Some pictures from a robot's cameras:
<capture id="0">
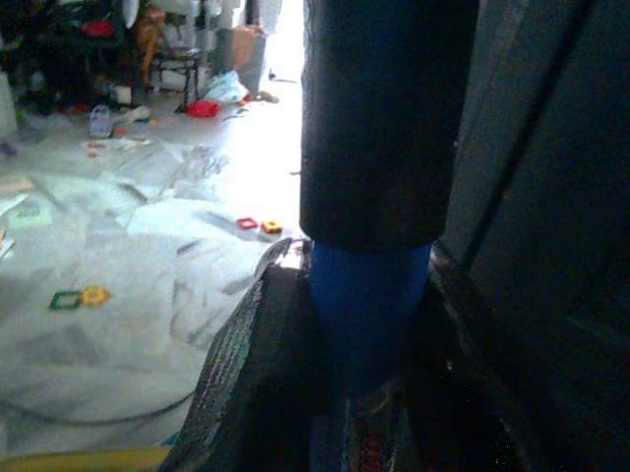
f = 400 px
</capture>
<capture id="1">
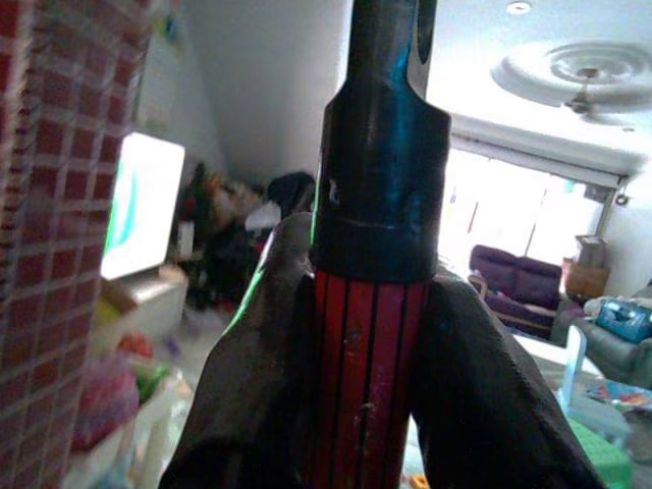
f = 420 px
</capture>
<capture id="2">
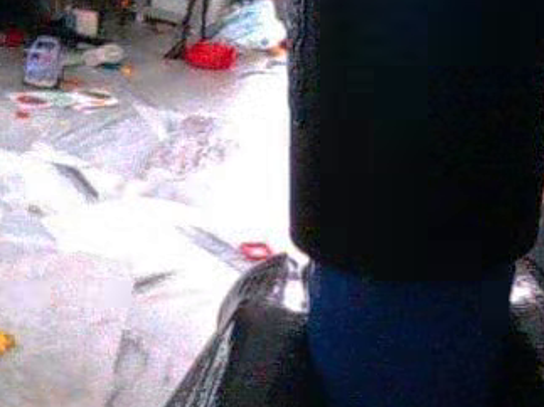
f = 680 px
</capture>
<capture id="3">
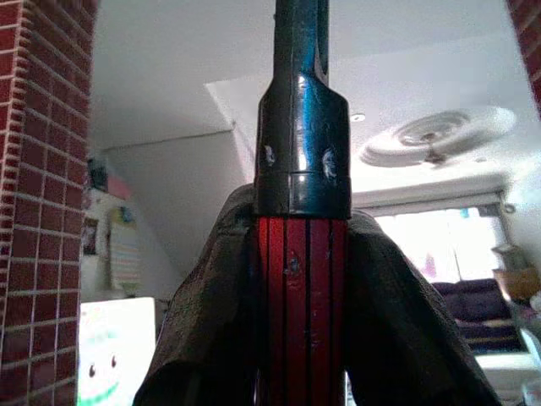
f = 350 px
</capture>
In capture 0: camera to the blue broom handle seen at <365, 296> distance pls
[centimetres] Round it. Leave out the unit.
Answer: 6
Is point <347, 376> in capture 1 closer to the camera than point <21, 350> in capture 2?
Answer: Yes.
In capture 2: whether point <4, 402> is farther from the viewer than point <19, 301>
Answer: No.
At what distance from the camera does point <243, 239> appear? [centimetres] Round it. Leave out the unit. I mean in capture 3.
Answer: 7
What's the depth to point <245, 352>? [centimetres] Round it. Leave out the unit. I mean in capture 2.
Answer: 7
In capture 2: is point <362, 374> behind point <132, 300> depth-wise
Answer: No.
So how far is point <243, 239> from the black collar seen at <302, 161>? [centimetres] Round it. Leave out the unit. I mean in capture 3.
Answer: 2
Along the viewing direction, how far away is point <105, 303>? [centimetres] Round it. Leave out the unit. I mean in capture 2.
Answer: 131
